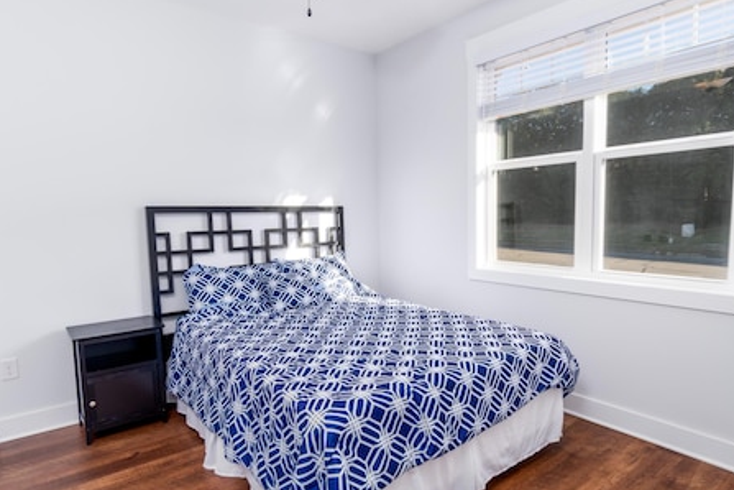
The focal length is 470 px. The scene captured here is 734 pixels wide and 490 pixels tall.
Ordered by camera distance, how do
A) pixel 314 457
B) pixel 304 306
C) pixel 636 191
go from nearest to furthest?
pixel 314 457, pixel 636 191, pixel 304 306

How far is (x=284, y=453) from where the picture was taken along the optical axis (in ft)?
5.36

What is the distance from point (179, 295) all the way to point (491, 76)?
8.49 feet

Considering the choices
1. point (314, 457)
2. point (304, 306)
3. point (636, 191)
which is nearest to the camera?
point (314, 457)

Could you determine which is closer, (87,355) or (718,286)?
(718,286)

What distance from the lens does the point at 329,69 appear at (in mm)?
3866

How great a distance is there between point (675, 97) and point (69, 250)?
348 centimetres

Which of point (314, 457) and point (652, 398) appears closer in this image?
point (314, 457)

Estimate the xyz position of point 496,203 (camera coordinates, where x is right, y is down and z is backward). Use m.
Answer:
(0.94, -0.30, -3.32)

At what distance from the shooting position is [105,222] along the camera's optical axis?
2.96 meters

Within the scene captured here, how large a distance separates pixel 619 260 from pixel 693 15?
4.20ft

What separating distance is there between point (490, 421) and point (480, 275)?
58.3 inches

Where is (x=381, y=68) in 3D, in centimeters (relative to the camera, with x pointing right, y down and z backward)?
(14, -152, -407)

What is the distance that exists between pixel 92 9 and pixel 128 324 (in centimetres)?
188

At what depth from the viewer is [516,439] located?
2126 mm

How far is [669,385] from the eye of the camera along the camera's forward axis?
7.63 feet

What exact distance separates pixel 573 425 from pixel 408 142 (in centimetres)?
241

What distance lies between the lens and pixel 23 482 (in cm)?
223

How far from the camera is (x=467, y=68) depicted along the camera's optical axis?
328 cm

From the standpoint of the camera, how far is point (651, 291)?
2.37m

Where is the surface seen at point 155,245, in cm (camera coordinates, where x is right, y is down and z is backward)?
(-135, 1, -308)

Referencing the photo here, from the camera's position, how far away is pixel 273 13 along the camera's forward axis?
3.31 metres

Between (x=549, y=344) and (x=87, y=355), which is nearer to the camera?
(x=549, y=344)
